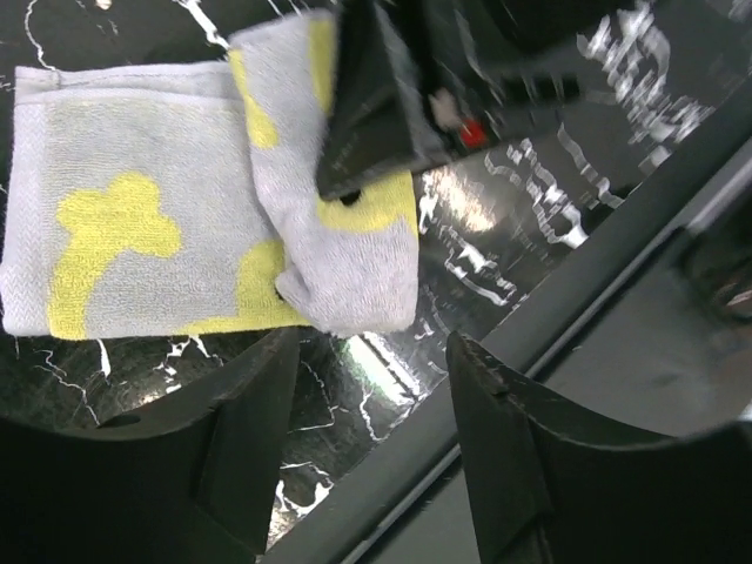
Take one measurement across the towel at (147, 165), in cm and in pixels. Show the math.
True size ~ 13.0 cm
Edge pixels: (144, 67), (154, 334)
Size in the image = sqrt((154 - 144)**2 + (334 - 67)**2) = 267 px
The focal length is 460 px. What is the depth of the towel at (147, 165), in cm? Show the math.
Distance from the camera = focal length * true size / size in the image = 460 * 13.0 / 267 = 22.4 cm
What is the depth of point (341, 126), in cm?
17.9
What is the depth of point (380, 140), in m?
0.164
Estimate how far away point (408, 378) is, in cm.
24.8
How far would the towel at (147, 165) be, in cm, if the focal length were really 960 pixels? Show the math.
Distance from the camera = focal length * true size / size in the image = 960 * 13.0 / 267 = 46.7 cm
